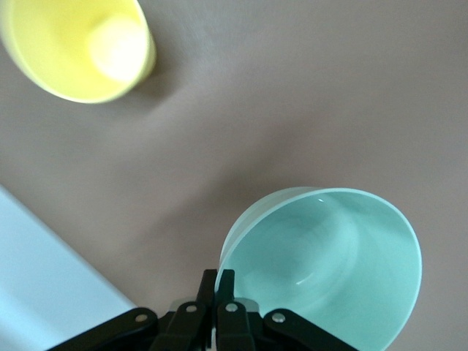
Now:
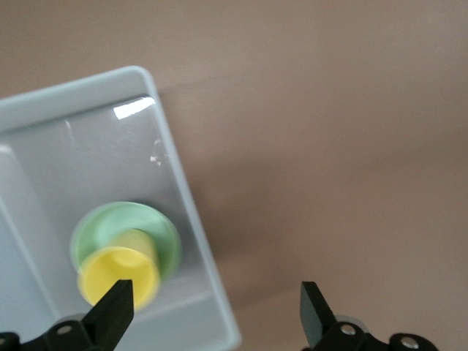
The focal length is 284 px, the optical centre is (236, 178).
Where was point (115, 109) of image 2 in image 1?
out of view
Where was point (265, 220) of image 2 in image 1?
[170, 227]
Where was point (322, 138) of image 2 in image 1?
[204, 89]
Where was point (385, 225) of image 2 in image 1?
[356, 183]
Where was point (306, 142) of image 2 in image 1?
[180, 104]
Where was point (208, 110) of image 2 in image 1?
[11, 109]
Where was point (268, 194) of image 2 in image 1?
[158, 195]
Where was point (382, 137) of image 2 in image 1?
[307, 53]
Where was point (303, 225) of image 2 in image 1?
[227, 219]
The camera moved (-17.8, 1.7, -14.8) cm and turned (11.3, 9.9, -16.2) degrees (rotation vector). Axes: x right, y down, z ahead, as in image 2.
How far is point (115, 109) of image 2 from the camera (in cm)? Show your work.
In image 1: out of view, so can't triangulate
Estimated depth ≈ 34.7 cm
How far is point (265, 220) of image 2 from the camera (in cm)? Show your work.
In image 1: (170, 227)
Lens distortion: small
Corrected for the turn = (170, 227) rotated by (-11.3, -9.9, 16.2) degrees = (90, 261)
Disparity in x = 90 - 265 = -175 px
Pixels from centre = 90 - 236 = -146 px
Depth = (focal length · move right - pixels from centre · move ahead) / disparity = (284 · (-17.8) - (-146) · (-14.8)) / (-175) = (-5055.2 - 2160.8) / (-175) = -7216 / (-175) = 41.2 cm
